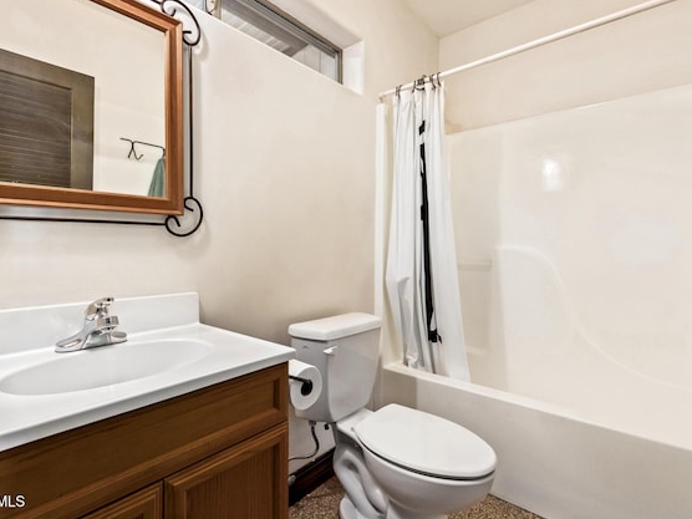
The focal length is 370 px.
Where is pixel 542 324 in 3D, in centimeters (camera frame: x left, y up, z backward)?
(-109, -36, -209)

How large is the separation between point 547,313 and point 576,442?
0.82 metres

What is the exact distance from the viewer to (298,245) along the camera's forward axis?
5.21 ft

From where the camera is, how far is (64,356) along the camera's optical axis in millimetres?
859

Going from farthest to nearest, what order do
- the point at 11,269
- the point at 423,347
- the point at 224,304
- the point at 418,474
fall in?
the point at 423,347
the point at 224,304
the point at 418,474
the point at 11,269

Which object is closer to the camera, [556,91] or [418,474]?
[418,474]

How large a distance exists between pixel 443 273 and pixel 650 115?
4.09 ft

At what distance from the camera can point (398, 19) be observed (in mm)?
2167

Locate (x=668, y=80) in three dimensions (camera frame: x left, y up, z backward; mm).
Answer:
(-1593, 886, -1882)

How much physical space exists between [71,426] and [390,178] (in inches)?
70.7

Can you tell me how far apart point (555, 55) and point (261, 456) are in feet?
8.30

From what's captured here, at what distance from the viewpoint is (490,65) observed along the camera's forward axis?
2.41 metres

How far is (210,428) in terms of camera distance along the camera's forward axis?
2.53ft

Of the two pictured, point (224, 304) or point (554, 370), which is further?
point (554, 370)

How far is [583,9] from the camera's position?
2.10 metres

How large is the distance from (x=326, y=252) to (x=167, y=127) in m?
0.84

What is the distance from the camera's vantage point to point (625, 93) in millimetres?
1992

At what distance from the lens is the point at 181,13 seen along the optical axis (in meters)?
1.17

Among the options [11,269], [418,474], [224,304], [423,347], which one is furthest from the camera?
[423,347]

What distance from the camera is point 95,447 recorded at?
23.7 inches

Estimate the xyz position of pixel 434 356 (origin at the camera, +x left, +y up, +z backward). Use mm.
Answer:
(-446, -488, -1880)

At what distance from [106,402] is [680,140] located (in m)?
2.40
